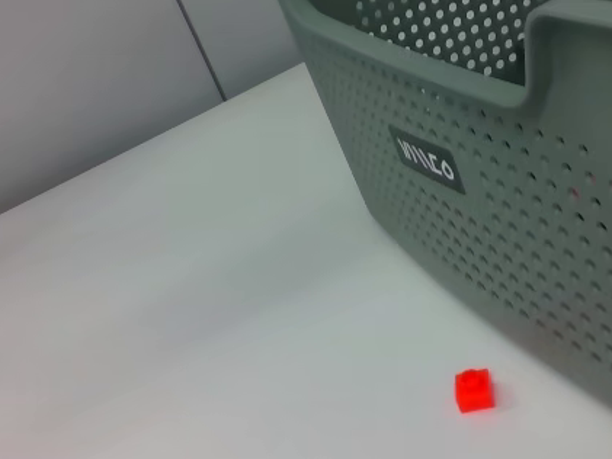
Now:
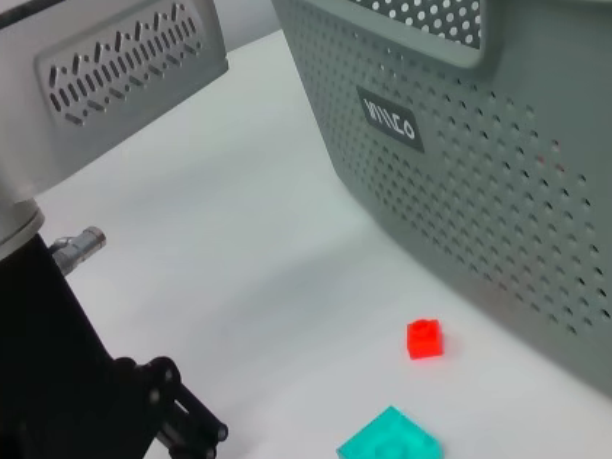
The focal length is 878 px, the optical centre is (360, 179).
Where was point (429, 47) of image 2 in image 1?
[468, 85]
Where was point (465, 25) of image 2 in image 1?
[496, 50]
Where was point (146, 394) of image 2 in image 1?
moved
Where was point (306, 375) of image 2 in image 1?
[350, 434]
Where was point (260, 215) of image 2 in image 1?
[293, 259]
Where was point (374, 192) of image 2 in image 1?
[411, 233]
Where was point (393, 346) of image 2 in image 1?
[441, 399]
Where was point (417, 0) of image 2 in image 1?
[445, 28]
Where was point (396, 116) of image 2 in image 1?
[432, 157]
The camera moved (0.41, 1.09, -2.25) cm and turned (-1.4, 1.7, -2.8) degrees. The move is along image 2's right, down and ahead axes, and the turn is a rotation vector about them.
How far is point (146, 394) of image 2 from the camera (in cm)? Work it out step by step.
Match in image 1: it moved, so can't triangulate
Depth by eye ≈ 33.5 cm
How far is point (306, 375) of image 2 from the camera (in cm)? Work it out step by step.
Match in image 1: (350, 434)
Lens distortion: small
Corrected for the turn = (350, 434) rotated by (1.4, -1.7, 2.8) degrees = (312, 410)
Disparity in y = 410 - 375 = 35 px
Pixels from centre = 410 - 179 = 231 px
Depth = (focal length · move down - pixels from centre · move ahead) / disparity = (878 · 1.09 - 231 · (-2.25)) / 35 = (957.02 - (-519.75)) / 35 = 1476.77 / 35 = 42.2 cm
